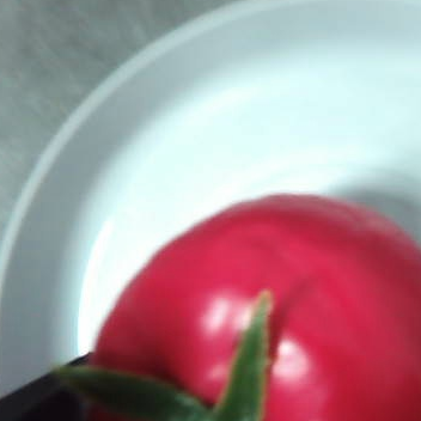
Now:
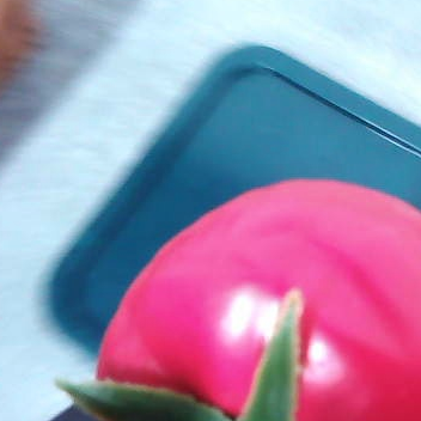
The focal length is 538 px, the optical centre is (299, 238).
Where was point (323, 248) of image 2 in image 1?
moved
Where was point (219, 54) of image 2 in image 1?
out of view
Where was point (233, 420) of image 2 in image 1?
moved
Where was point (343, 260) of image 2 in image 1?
moved
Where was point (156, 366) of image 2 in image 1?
moved
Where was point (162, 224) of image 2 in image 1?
out of view
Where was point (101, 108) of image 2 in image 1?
out of view
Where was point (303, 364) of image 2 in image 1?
moved
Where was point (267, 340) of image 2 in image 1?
moved
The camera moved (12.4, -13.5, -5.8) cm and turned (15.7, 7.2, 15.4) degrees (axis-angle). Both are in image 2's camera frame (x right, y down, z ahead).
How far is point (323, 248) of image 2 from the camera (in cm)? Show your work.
Same point in image 1: it moved, so can't triangulate
Depth by eye ≈ 7.6 cm
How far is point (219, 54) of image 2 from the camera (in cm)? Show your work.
Same point in image 1: out of view, so can't triangulate
Depth by eye ≈ 26.2 cm
